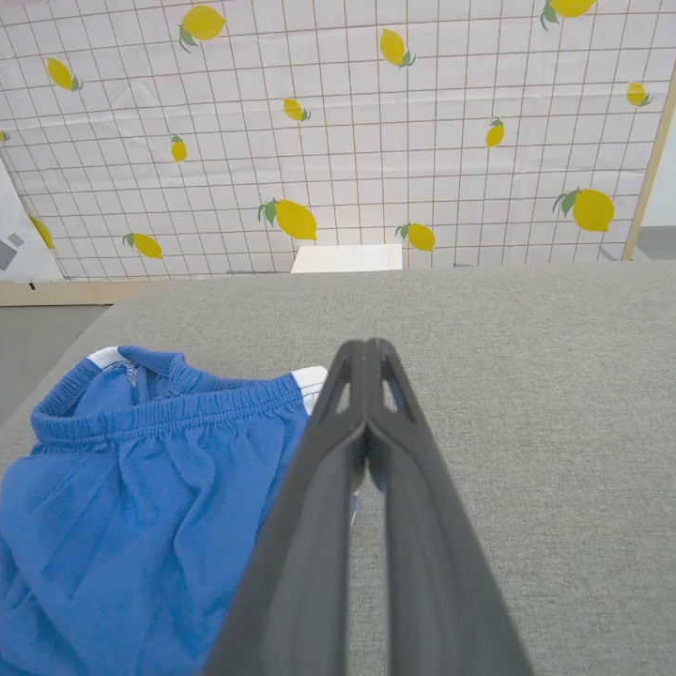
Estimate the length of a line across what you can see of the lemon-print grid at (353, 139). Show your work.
True span ≈ 119.2 cm
Edge pixels: (9, 139), (652, 139)
Span in the image = 652 - 9 = 643 px
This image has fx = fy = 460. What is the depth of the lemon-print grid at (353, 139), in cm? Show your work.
Depth = focal length * true span / span in the image = 460 * 119.2 / 643 = 85.3 cm
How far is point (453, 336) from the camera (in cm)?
34.4
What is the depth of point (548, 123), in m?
0.789
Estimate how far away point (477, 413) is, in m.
0.279
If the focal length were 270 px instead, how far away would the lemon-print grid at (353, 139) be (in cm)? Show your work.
Depth = focal length * true span / span in the image = 270 * 119.2 / 643 = 50.1 cm
